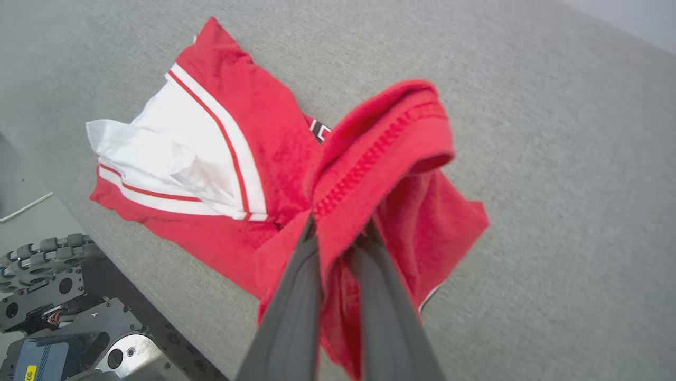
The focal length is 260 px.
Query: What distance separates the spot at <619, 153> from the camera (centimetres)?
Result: 20.2 cm.
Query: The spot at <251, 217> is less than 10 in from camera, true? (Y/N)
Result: Y
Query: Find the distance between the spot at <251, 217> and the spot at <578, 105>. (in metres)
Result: Best guess: 0.293 m.
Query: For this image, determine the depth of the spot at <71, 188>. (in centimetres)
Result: 23.6 cm, roughly.
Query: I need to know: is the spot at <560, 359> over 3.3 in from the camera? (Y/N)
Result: Y
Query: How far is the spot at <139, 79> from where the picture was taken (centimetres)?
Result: Its depth is about 25.3 cm.
